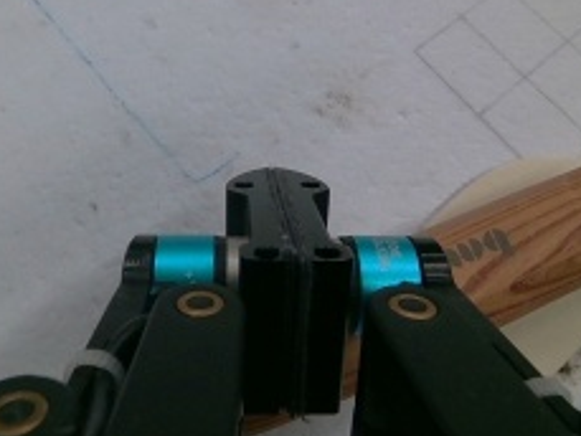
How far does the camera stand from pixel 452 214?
0.136 meters

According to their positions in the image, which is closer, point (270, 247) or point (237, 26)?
point (270, 247)

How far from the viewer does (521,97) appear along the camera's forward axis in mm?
153

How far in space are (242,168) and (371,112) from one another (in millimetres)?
37

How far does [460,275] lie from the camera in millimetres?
99

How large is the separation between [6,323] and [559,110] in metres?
0.146

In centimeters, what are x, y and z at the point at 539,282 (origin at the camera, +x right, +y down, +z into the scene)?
(4.4, 1.1, 10.6)

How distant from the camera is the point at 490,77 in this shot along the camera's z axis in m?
0.153

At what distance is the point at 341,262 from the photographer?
7.4cm

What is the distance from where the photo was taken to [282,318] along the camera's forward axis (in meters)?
0.074

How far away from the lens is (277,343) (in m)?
0.075

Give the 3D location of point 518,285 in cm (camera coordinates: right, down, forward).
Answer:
(4.0, 1.2, 10.4)

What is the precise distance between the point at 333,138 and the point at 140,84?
1.95 inches

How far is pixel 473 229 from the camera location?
10.5 centimetres

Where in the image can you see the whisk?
[556,249]

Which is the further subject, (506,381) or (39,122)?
(39,122)

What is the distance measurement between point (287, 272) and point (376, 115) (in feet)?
0.262

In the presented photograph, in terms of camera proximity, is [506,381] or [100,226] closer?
[506,381]
